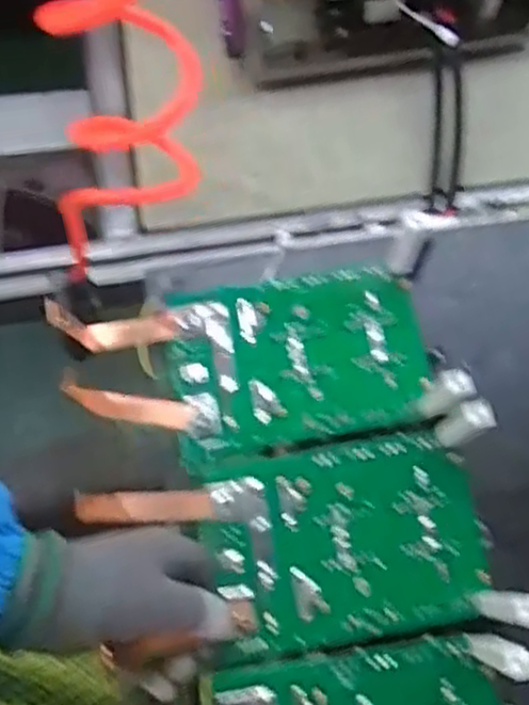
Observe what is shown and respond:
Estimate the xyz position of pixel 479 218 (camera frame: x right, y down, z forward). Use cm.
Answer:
(19.6, -12.3, 69.1)

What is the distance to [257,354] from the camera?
0.524 meters

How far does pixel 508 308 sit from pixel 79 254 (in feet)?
1.237

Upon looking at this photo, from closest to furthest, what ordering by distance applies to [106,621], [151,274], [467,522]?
[106,621] < [467,522] < [151,274]

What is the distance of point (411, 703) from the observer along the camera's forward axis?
0.471m

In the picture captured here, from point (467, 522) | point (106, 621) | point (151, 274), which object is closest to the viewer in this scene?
point (106, 621)

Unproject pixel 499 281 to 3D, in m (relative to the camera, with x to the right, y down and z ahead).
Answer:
(0.206, -0.063, 0.667)

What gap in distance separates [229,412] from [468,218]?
316mm

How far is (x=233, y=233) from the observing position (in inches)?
27.43

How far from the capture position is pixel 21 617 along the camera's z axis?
1.389 feet

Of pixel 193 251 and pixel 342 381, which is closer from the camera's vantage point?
pixel 342 381

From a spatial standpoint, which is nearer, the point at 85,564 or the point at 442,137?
the point at 85,564

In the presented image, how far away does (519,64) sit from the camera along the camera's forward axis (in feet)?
2.379

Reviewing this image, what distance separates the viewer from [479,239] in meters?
0.684

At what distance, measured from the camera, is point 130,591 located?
17.55 inches

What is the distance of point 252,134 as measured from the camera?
2.346ft

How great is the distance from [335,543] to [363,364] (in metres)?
0.114

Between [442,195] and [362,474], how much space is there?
12.36 inches

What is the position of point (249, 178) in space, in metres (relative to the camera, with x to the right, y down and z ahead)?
(-0.014, -0.161, 0.704)

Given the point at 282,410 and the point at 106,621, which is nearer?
the point at 106,621

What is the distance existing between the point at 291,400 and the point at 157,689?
18.5cm

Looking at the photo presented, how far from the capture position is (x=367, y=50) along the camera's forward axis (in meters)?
0.716

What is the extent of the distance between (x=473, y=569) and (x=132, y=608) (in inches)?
8.04
